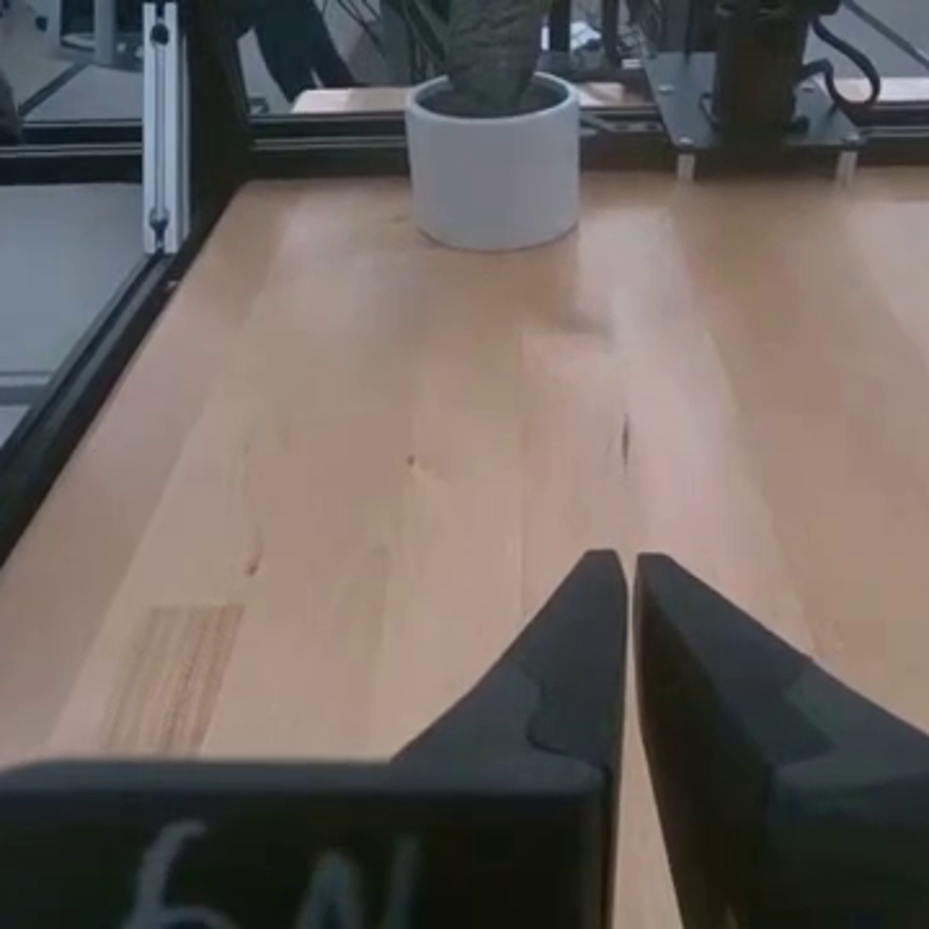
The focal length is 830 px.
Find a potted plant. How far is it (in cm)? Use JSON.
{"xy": [489, 114], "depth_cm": 47.2}
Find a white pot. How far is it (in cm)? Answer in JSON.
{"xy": [494, 166], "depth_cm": 45.7}
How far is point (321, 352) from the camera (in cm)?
40.5
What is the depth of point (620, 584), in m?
0.094
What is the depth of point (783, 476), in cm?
33.1
